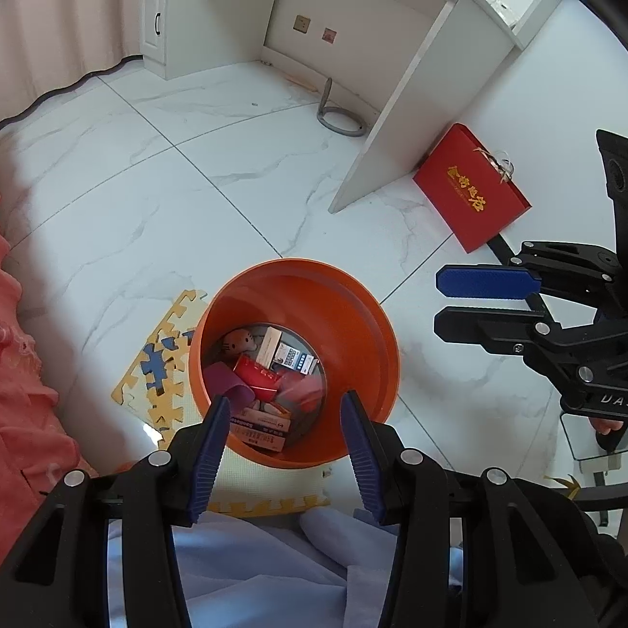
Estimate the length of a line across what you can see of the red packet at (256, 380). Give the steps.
True span ≈ 8.8 cm
Edge pixels: (234, 367), (276, 392)
Apparent span = sqrt((276 - 234)^2 + (392 - 367)^2) = 49 px
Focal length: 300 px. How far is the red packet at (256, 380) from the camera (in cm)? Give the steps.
Distance = focal length * true span / apparent span = 300 * 8.8 / 49 = 53.9 cm
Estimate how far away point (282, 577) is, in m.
0.194
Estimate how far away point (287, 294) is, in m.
0.436
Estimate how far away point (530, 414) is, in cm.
78.0
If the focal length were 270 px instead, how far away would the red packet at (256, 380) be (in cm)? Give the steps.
Distance = focal length * true span / apparent span = 270 * 8.8 / 49 = 48.5 cm
